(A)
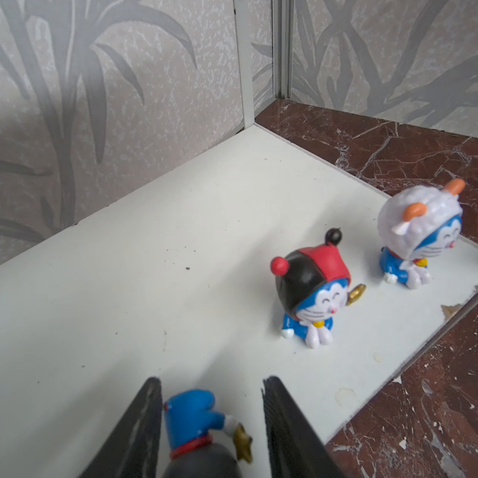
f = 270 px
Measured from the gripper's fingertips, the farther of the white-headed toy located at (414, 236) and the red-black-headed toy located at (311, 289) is the white-headed toy.
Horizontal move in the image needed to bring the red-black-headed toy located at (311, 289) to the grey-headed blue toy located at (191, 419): left.
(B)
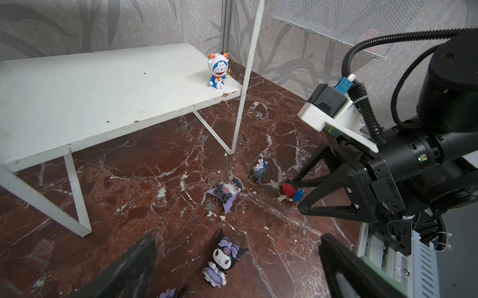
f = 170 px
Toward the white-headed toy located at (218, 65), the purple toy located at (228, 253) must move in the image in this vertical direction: up.
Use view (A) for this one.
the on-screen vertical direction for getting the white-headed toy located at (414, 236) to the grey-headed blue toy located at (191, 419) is down
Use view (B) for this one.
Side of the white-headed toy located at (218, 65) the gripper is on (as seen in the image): right
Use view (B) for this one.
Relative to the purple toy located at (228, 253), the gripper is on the right.
